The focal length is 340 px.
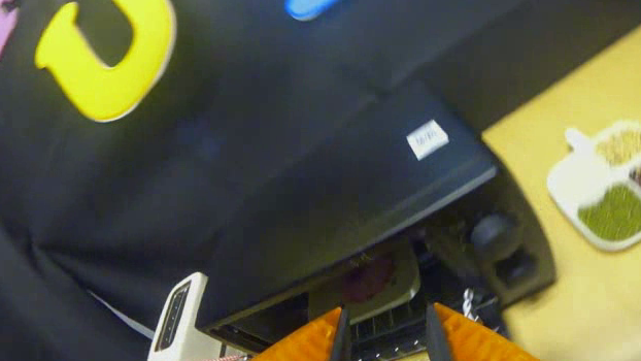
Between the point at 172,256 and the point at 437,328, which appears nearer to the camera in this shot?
the point at 437,328

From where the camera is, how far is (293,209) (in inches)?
13.56

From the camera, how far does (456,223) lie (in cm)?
20.4

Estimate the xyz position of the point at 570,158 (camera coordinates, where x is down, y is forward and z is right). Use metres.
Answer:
(-0.031, 0.322, 0.306)

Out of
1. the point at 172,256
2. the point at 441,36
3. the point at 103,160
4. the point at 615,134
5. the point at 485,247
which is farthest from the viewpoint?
the point at 172,256

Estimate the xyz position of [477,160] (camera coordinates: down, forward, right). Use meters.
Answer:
(-0.015, 0.204, 0.105)

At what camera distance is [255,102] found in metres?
0.470

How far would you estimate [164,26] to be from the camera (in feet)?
1.304

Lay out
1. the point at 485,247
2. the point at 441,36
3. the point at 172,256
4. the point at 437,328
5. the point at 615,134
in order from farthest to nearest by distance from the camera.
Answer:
the point at 172,256 > the point at 441,36 > the point at 615,134 > the point at 485,247 > the point at 437,328

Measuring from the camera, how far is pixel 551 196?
32.6cm

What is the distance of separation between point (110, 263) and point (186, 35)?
0.552 metres

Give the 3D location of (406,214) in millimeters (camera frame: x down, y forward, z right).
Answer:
(26, 216, 58)

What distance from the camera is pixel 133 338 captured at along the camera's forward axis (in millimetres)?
636

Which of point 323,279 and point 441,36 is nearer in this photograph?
point 323,279

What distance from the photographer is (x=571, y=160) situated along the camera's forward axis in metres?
0.319

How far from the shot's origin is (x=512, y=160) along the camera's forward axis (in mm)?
421

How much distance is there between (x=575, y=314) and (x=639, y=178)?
0.182 meters

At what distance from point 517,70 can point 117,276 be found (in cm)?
90.4

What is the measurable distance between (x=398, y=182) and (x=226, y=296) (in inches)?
8.49

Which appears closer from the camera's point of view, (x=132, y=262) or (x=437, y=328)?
(x=437, y=328)

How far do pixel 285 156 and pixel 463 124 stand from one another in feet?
1.038

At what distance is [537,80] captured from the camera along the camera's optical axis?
0.426 metres

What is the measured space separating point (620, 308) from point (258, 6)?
1.883ft
